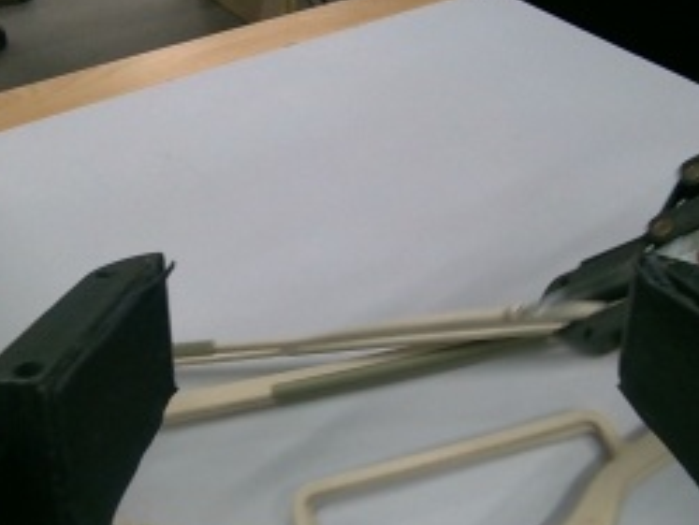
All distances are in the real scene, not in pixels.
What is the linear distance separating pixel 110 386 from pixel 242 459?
0.215 metres

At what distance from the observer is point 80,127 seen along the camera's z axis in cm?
45.0

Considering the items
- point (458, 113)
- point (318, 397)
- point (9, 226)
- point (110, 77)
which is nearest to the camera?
point (318, 397)

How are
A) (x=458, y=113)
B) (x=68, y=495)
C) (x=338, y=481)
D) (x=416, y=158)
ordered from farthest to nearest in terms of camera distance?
(x=458, y=113) → (x=416, y=158) → (x=338, y=481) → (x=68, y=495)

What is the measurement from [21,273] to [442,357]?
0.244m

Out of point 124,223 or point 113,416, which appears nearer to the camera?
point 113,416

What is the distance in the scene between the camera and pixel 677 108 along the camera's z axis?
0.519m

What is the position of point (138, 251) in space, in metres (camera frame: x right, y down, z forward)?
(-0.127, -0.007, 0.365)

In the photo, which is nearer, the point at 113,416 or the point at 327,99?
the point at 113,416

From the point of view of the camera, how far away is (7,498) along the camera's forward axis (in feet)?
0.223

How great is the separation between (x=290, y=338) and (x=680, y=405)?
0.256 meters

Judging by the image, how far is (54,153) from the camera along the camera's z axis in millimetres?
426

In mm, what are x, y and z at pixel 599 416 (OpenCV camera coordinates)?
(121, 75, 299)

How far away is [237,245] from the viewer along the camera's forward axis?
1.228ft

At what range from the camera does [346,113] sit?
485 millimetres

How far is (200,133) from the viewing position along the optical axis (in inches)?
17.94

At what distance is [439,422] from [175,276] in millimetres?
170

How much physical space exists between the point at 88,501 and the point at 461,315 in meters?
0.287

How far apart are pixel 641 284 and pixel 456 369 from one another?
9.40 inches

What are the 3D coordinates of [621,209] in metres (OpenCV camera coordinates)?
(0.186, -0.037, 0.420)

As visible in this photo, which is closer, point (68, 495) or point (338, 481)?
point (68, 495)

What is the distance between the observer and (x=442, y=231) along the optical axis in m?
0.394

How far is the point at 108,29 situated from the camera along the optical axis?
1836mm
